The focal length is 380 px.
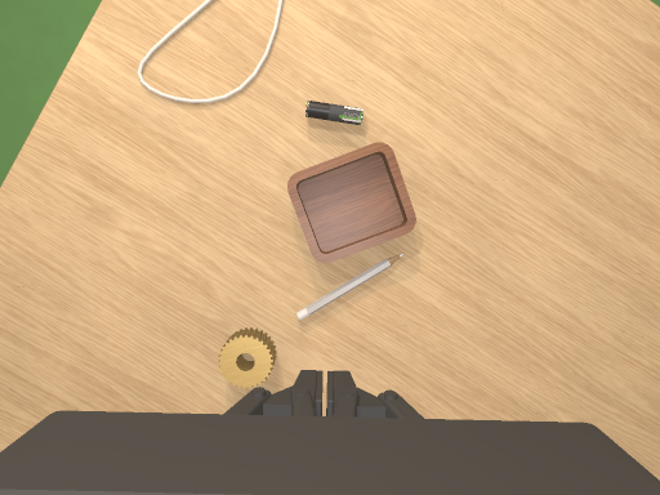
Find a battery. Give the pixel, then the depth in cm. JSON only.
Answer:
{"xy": [334, 112], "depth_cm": 33.2}

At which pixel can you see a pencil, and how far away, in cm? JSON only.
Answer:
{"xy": [347, 288], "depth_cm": 35.4}

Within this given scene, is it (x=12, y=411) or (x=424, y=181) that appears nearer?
(x=424, y=181)

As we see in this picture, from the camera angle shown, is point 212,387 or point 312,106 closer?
point 312,106

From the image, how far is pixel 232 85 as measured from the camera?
343mm

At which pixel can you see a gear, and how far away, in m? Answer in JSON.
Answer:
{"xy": [242, 366], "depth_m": 0.354}

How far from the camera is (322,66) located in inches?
13.45

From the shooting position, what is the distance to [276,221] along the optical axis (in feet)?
1.17

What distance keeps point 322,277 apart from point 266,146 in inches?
5.24

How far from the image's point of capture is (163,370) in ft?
1.22

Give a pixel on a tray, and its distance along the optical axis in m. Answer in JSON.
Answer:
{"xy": [352, 203], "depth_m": 0.351}

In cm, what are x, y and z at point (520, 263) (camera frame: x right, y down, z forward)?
(18.0, 1.5, 36.0)

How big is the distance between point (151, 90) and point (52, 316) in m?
0.23

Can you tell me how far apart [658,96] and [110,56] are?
1.630 ft

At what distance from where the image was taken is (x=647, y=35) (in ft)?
1.11

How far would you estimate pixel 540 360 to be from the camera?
0.37 m

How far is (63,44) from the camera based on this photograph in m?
1.05

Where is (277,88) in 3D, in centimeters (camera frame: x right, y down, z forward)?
(-4.7, -14.4, 34.4)

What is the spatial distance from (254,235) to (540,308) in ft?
0.93

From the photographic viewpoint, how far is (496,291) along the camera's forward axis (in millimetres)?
363
